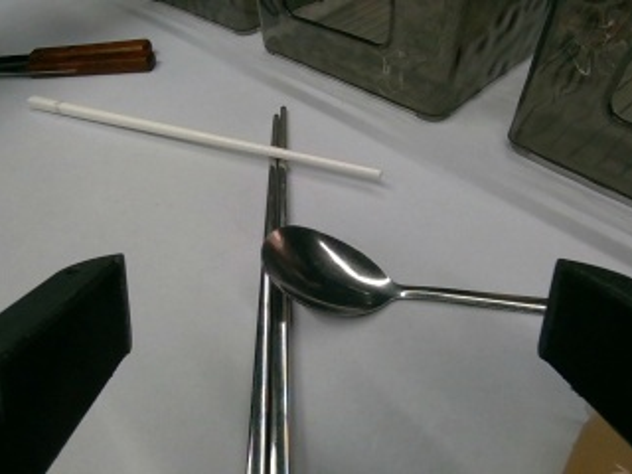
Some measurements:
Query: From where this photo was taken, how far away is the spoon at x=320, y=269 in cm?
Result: It's roughly 15.5cm from the lens.
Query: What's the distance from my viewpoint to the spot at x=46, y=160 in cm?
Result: About 23.9cm.
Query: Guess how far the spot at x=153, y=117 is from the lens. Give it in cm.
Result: The spot at x=153, y=117 sits about 26.0cm away.
